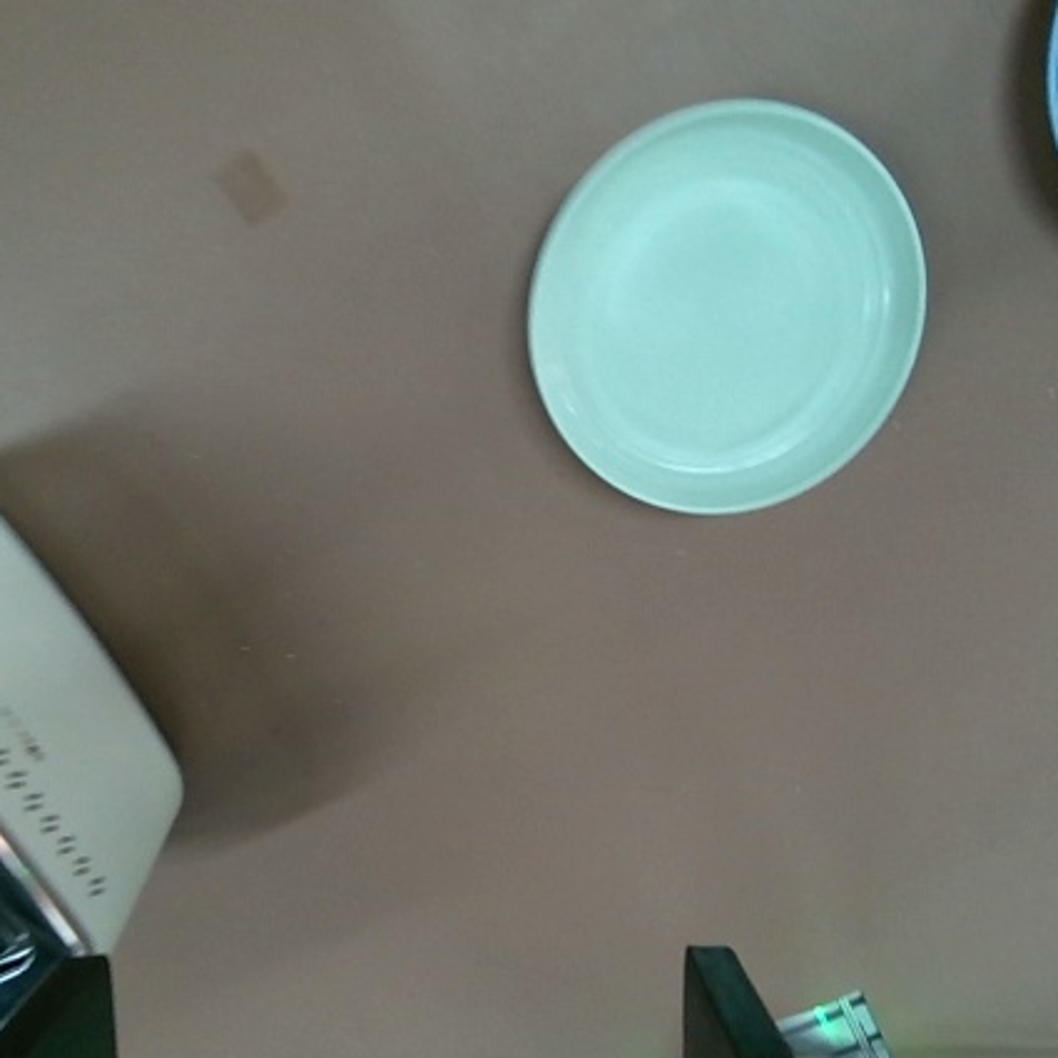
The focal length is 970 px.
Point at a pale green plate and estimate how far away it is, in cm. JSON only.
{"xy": [725, 292], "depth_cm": 49.3}
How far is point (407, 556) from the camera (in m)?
0.551
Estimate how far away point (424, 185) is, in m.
0.479
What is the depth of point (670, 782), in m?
0.609
